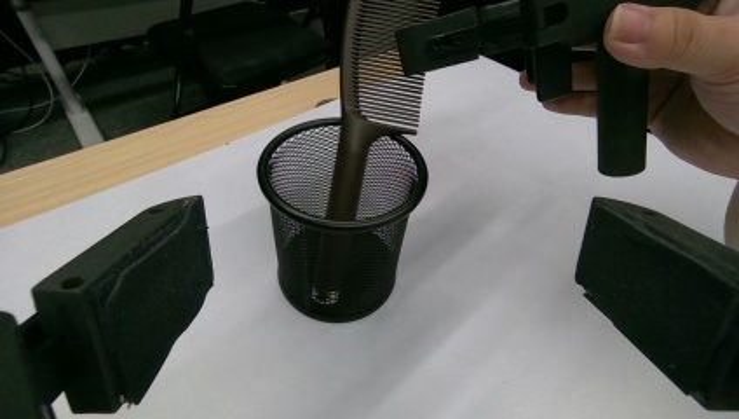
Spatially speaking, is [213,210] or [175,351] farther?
[213,210]

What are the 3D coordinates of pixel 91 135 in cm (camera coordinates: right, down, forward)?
(-97.1, -26.0, 131.0)

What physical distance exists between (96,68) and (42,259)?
1857 millimetres

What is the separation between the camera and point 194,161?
0.342 m

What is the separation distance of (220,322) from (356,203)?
4.51 inches

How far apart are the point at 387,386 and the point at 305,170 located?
13.9 centimetres

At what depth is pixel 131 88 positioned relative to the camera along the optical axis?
1601 millimetres

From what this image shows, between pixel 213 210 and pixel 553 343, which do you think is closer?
pixel 553 343

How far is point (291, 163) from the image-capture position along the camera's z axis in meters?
0.228

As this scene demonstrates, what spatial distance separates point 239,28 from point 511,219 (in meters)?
1.043

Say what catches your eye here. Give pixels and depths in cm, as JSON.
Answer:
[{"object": "brown comb", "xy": [366, 105], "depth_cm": 22.1}]

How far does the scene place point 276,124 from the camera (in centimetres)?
39.0

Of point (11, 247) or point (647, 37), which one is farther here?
point (11, 247)

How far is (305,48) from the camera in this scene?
3.456 ft

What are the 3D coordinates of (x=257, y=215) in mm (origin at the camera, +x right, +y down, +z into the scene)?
(-90, 5, 303)

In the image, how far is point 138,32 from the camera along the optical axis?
1391 millimetres

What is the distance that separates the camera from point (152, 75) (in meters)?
1.679

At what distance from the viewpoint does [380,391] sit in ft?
0.714
